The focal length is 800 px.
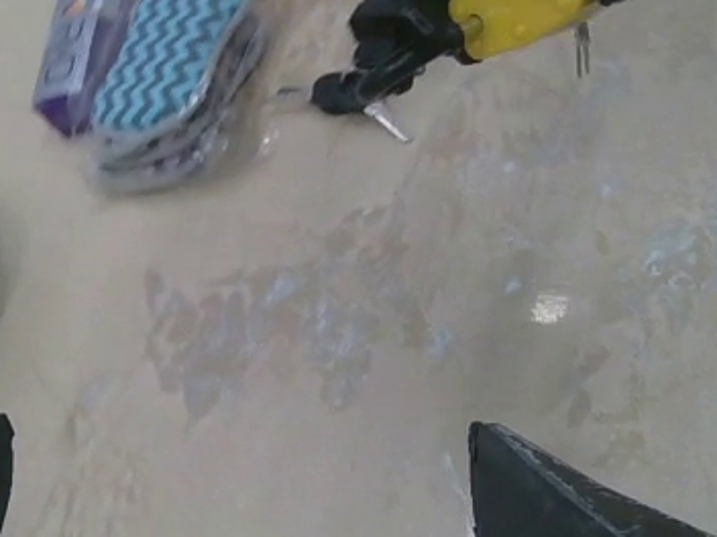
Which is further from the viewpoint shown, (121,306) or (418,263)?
(121,306)

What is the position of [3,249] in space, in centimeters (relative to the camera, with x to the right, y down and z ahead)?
(-25.9, -1.4, 55.7)

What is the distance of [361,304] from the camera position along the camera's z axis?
17.19 inches

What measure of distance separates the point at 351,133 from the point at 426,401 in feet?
0.619

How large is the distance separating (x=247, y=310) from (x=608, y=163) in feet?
0.696

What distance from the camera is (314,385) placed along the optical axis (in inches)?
16.53

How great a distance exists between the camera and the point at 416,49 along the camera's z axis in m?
0.259

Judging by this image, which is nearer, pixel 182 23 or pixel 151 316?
pixel 151 316

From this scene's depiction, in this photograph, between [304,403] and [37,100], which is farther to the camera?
[37,100]

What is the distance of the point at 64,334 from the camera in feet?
1.627

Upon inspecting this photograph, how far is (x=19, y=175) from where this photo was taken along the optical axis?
23.37 inches

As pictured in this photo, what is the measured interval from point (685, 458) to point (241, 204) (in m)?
0.291

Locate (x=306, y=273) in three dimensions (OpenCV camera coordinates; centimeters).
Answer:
(-3.1, 0.3, 45.9)

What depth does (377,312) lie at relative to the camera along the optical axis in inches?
16.99

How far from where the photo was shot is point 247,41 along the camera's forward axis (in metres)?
0.538

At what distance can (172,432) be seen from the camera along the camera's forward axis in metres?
0.433

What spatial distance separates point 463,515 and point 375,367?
0.295 feet

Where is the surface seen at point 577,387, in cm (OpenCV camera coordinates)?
(10.1, 5.6, 37.7)

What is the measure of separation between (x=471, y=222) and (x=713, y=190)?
0.118 meters

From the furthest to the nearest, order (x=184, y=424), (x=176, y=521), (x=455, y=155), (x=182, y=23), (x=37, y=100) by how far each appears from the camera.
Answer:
(x=37, y=100)
(x=182, y=23)
(x=455, y=155)
(x=184, y=424)
(x=176, y=521)

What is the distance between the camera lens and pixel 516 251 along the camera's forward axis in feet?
1.392

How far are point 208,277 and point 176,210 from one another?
0.212ft

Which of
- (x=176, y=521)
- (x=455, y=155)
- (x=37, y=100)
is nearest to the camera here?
(x=176, y=521)
